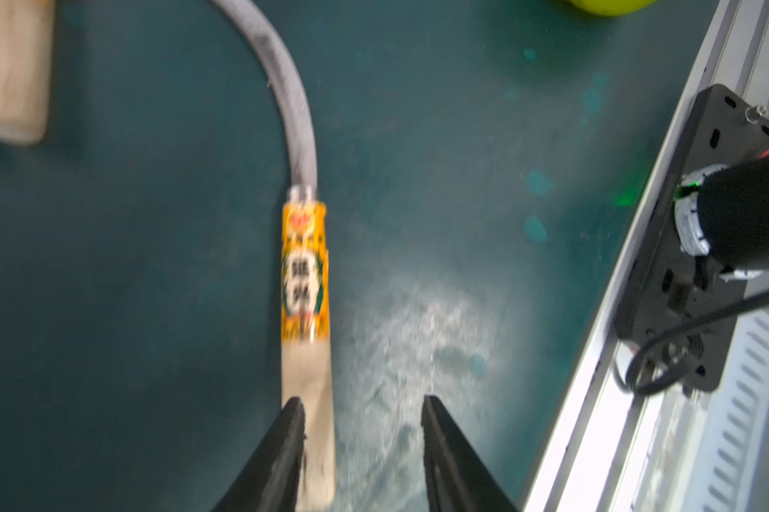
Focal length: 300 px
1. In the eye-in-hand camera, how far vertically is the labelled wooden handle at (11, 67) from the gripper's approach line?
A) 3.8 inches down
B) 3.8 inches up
B
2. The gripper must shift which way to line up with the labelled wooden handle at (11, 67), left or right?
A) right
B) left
B
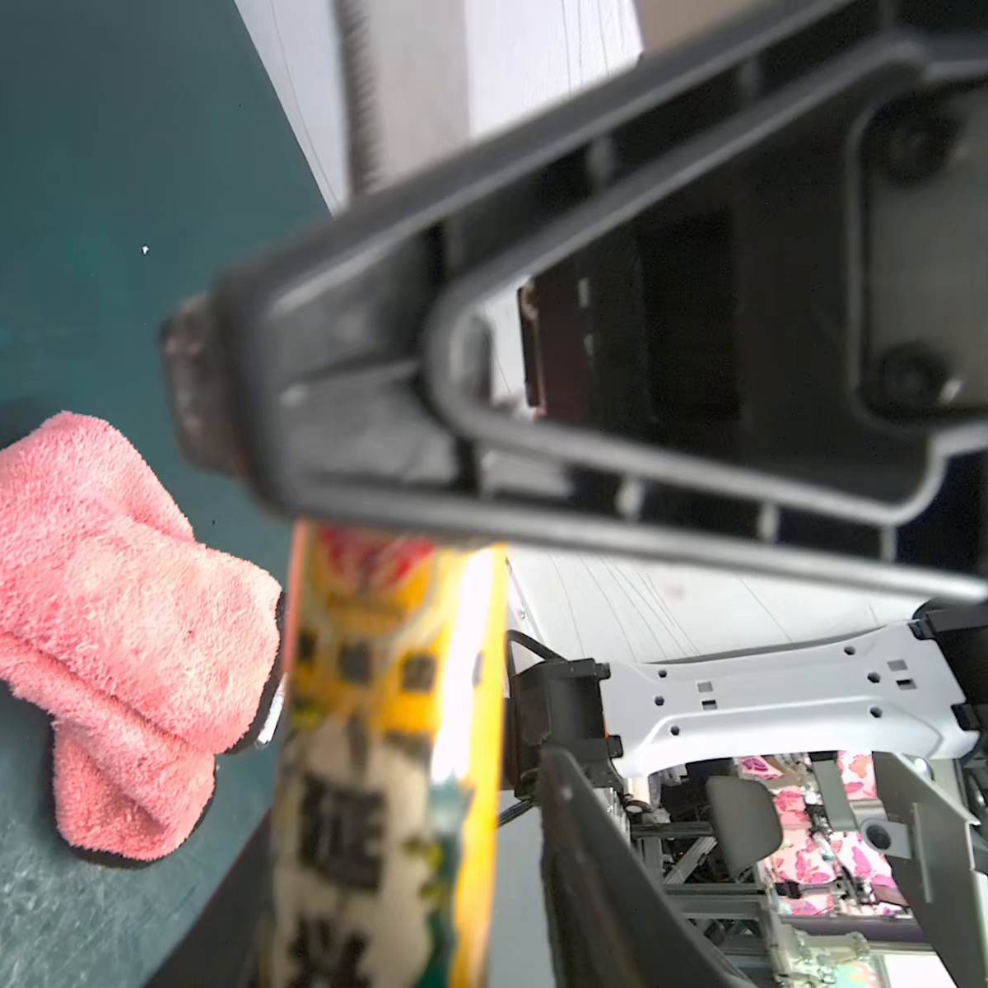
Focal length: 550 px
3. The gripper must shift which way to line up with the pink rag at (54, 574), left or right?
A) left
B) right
A
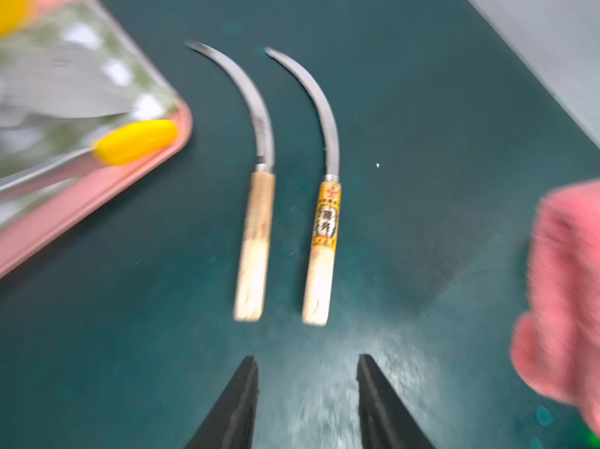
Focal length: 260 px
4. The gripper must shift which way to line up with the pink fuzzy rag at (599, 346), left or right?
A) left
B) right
B
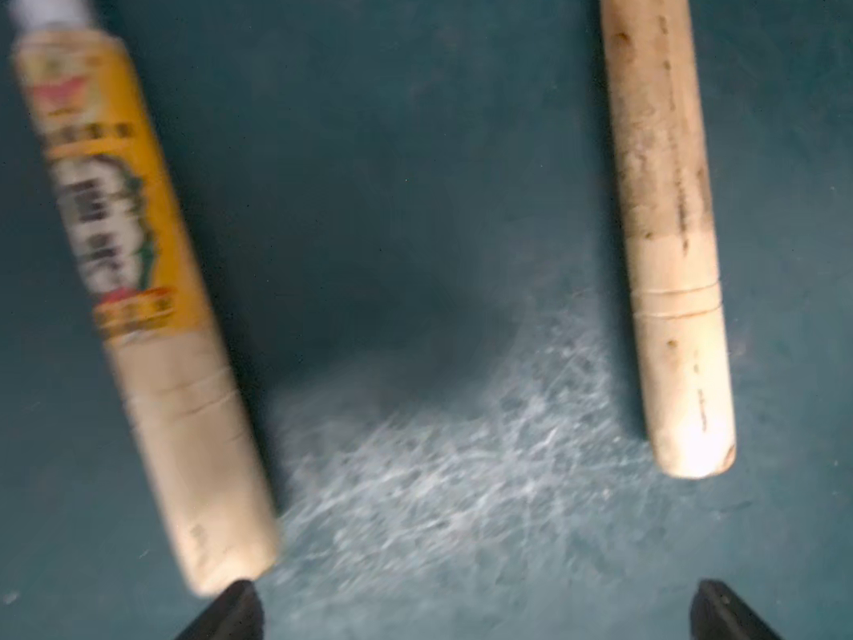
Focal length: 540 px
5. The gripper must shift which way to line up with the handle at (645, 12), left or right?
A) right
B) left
A
